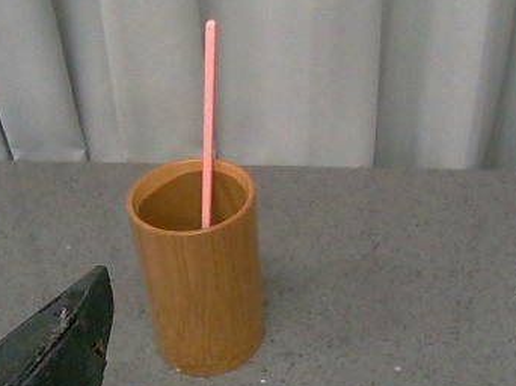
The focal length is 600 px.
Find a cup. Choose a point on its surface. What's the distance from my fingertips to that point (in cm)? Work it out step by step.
Where the fingertips would meet: pixel (344, 282), depth ≈ 10.0 cm
Cup: pixel (201, 272), depth ≈ 36.5 cm
Forward = object depth - fingertip depth = 36.5 - 10.0 = 26.5 cm
Right of the fingertips ≈ -6.6 cm
Down from the fingertips ≈ 5.3 cm
Total distance = sqrt(forward^2 + right^2 + down^2) = sqrt(26.5^2 + (-6.6)^2 + 5.3^2) = 27.8 cm
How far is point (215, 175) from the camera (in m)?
0.419
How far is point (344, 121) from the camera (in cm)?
62.8
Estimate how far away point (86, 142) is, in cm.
66.4
